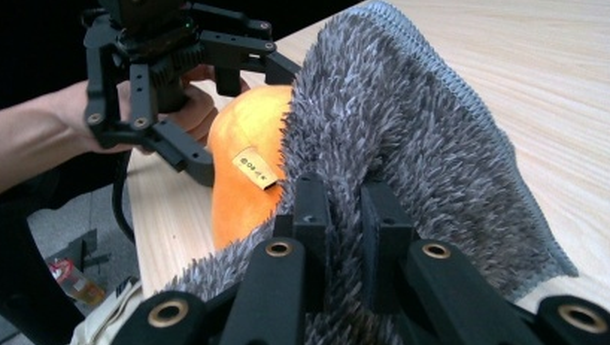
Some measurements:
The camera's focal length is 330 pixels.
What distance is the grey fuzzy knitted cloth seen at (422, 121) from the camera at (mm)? About 102 mm from the camera.
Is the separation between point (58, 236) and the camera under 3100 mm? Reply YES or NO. YES
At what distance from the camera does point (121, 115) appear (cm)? Maybe 18.7 cm.
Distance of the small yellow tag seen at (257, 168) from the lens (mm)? Depth: 129 mm.
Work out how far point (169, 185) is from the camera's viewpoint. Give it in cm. Estimated at 32.3 cm.
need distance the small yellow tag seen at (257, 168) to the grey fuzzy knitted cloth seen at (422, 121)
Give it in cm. About 6.4 cm, straight-line.
